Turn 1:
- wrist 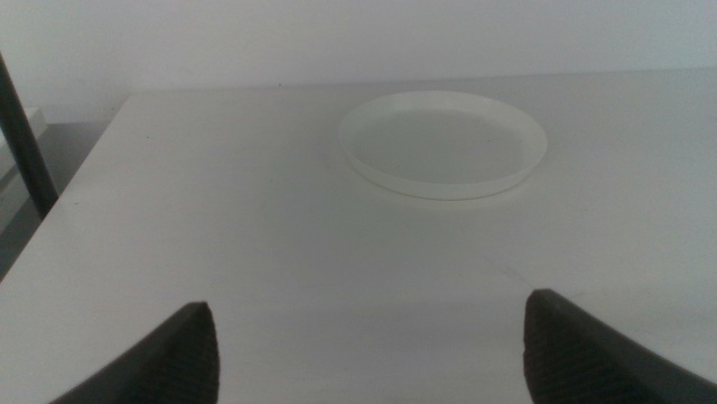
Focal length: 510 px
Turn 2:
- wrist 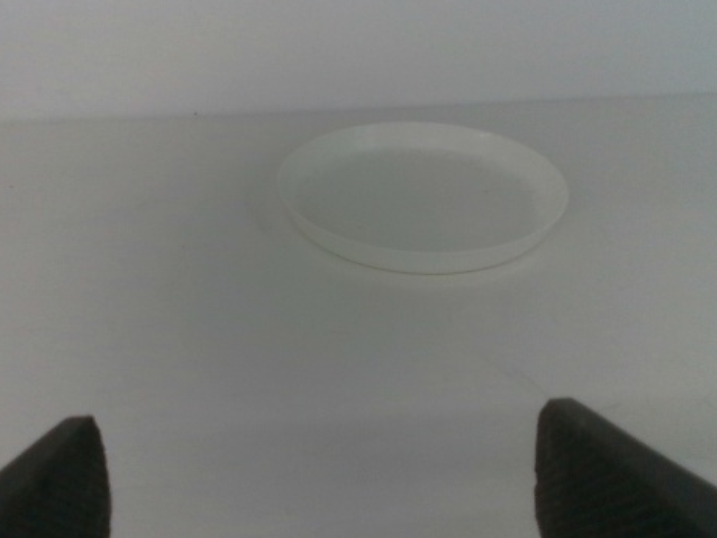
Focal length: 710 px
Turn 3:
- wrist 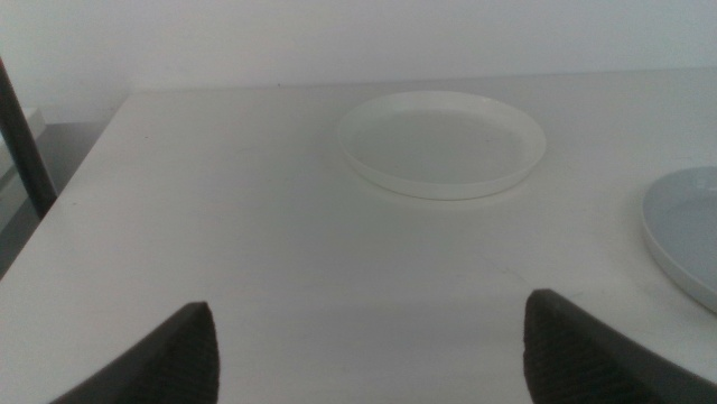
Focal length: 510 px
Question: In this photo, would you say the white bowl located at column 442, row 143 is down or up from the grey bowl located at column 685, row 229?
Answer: Up

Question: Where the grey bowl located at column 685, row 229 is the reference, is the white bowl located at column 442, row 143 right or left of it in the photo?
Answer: Left

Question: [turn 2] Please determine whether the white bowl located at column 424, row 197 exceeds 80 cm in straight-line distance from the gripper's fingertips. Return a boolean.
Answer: False

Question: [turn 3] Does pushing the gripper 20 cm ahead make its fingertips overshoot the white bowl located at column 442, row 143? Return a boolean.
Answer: False

